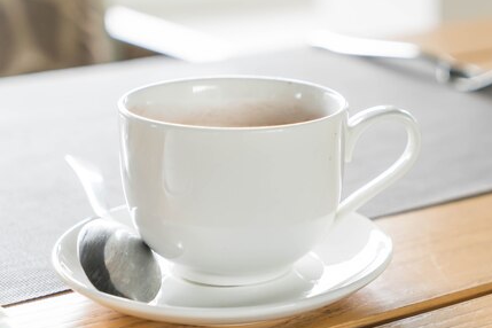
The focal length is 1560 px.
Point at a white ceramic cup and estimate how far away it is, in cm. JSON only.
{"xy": [242, 171], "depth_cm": 62.8}
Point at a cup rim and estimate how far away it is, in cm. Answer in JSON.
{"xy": [225, 77], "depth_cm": 69.9}
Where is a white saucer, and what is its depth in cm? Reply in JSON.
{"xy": [257, 301], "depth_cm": 64.0}
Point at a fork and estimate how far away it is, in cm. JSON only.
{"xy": [413, 52], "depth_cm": 108.2}
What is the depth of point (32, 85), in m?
1.038
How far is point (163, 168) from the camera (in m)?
0.635
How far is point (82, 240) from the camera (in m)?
0.665
